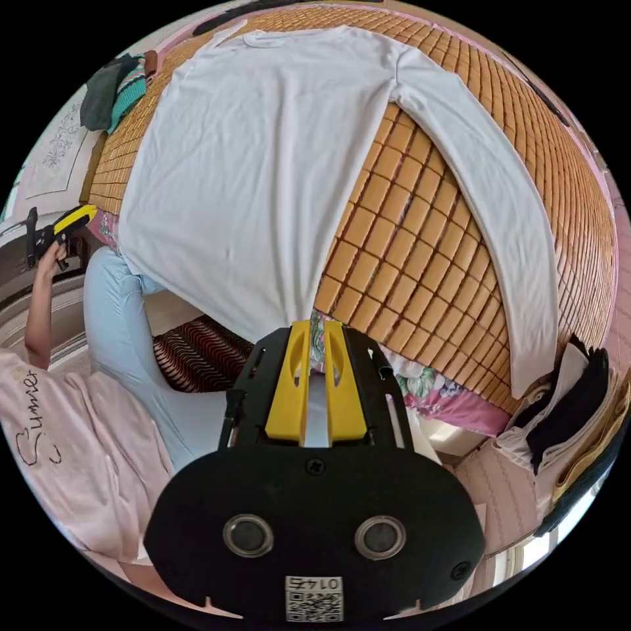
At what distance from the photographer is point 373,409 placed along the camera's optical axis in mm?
65

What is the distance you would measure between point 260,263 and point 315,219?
0.10 m

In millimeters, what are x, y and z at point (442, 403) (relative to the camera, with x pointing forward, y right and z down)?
(277, 234, 152)

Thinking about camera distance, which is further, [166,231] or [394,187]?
[166,231]

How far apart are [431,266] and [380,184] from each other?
0.12 meters

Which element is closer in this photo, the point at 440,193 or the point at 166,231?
the point at 440,193

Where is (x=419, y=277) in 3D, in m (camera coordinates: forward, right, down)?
(0.219, 0.136, -0.060)

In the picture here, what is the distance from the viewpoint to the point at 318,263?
0.23 meters

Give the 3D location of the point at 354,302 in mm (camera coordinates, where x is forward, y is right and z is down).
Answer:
(245, 50, -27)

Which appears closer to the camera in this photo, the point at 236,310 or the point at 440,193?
the point at 440,193

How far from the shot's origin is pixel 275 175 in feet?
0.65

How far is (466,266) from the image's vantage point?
0.20 metres

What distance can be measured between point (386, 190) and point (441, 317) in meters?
0.19

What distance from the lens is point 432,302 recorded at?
226mm

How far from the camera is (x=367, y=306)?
0.24 m

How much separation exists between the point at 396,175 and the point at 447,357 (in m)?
0.27

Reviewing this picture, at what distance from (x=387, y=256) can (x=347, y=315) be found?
96mm

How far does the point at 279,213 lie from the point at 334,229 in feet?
0.26

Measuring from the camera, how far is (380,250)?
0.713 ft

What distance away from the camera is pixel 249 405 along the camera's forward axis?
0.07 m

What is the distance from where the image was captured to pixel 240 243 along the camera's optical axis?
248 mm
